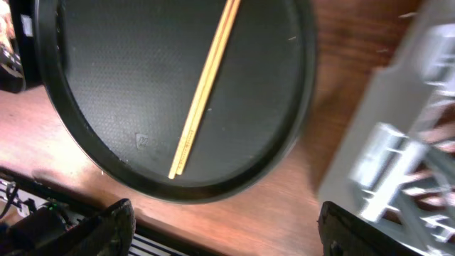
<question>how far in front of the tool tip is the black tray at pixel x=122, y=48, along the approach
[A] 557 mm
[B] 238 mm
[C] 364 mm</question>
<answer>B</answer>
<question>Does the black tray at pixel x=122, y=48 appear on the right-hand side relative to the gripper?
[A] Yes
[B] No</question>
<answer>B</answer>
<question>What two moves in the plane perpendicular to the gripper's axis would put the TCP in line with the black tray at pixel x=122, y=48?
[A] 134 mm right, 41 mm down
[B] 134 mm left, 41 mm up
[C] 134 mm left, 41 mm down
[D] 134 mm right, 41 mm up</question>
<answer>B</answer>
